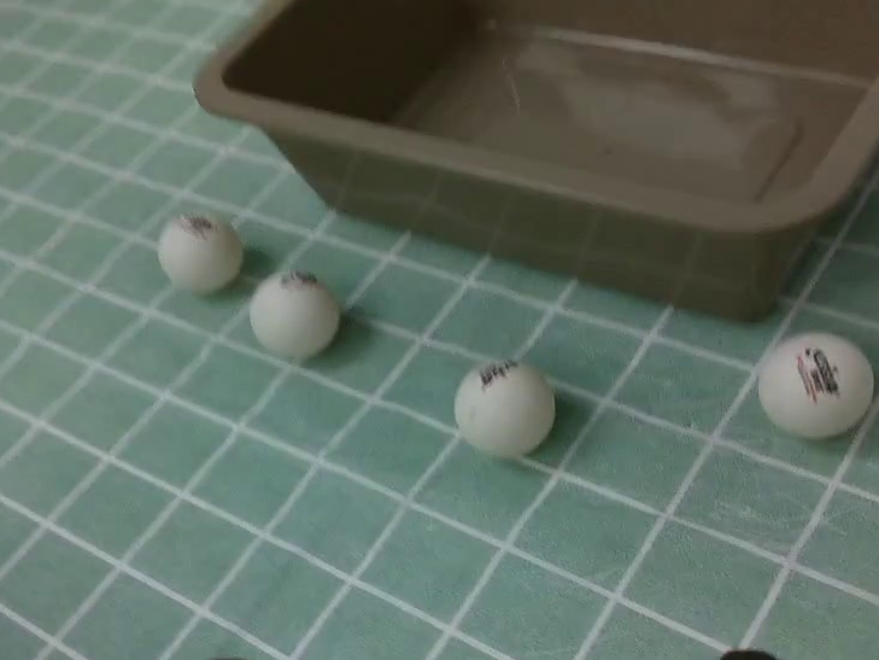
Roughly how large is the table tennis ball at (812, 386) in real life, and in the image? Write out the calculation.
Actual size ≈ 3.9 cm
Opposite edges: (759, 386), (873, 386)
Size in the image = 873 - 759 = 114 px
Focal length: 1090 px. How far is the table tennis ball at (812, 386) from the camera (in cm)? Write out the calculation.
Depth = focal length × actual size / size in the image = 1090 × 3.9 / 114 = 37.3 cm
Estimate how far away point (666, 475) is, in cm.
42.2
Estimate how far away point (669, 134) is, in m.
0.542
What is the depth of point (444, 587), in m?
0.414
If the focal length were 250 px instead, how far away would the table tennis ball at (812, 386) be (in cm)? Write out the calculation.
Depth = focal length × actual size / size in the image = 250 × 3.9 / 114 = 8.6 cm
